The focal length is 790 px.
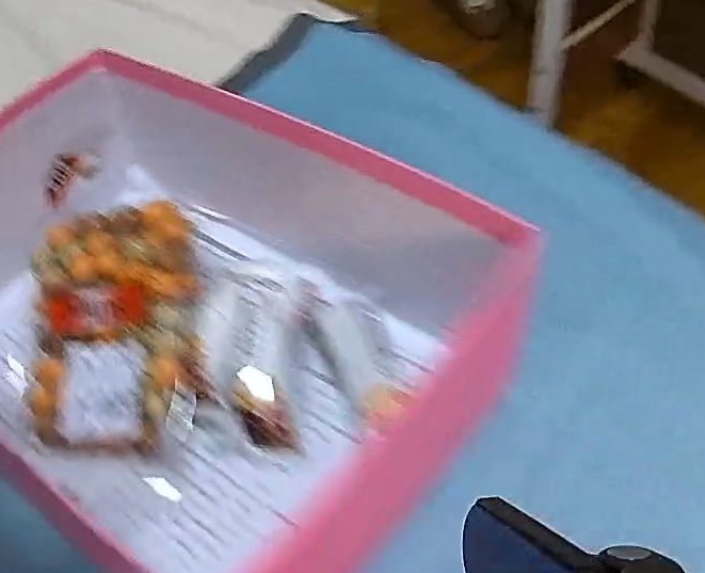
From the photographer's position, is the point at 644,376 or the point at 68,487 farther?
the point at 644,376

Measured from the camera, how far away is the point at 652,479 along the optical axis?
0.371 m

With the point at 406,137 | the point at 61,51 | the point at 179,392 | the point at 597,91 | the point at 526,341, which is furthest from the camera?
the point at 597,91

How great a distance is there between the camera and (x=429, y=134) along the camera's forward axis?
0.536 metres

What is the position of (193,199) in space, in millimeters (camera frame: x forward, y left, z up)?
(485, 98, 55)

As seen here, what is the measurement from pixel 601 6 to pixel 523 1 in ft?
0.524

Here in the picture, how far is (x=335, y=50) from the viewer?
60.6cm

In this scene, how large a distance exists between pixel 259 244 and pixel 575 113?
0.900m

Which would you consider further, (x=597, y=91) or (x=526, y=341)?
(x=597, y=91)

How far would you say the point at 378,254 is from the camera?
404 mm

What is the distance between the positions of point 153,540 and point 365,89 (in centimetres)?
35.9

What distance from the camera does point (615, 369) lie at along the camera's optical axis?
1.351ft

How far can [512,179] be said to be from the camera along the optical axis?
504mm

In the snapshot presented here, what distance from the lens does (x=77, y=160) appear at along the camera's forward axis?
46.4 cm

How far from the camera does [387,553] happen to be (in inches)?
13.90

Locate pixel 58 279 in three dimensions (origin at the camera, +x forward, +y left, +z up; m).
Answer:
(0.405, 0.156, 0.005)

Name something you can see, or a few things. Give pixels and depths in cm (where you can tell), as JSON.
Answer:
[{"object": "snack bag", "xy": [116, 285], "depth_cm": 39.4}, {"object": "box", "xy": [370, 519]}]

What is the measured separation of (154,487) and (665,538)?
251mm
